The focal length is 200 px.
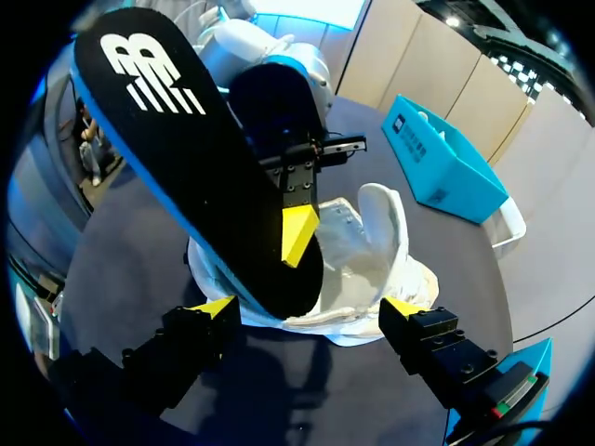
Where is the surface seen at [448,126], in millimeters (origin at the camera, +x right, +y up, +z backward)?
(518, 383, -528)

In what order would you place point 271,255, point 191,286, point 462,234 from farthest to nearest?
point 462,234
point 191,286
point 271,255

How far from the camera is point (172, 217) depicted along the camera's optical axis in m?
0.23

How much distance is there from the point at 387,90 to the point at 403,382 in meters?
2.35

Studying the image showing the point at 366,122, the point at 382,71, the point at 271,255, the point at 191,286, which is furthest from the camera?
the point at 382,71

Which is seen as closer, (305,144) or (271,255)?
(271,255)

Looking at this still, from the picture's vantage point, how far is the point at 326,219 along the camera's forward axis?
164 mm

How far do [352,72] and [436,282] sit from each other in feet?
6.35

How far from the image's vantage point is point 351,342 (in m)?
0.19

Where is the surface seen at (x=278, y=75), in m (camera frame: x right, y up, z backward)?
(-0.023, 0.110, -0.108)

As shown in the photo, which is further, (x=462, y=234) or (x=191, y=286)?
(x=462, y=234)

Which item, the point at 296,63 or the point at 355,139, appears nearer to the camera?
the point at 296,63

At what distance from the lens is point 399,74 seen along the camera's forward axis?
4.725 feet

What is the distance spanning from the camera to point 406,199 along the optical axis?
0.38m

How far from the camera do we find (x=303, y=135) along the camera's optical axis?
0.497 feet

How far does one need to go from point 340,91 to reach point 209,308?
6.648 feet

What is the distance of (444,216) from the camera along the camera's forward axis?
1.288ft

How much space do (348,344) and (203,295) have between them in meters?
0.17

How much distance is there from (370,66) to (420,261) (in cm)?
196.2

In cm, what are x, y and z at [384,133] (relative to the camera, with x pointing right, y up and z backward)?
(24.2, 31.3, -55.8)

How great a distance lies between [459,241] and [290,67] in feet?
1.54

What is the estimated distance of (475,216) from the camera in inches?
15.92

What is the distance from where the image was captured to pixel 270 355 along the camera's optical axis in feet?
0.57
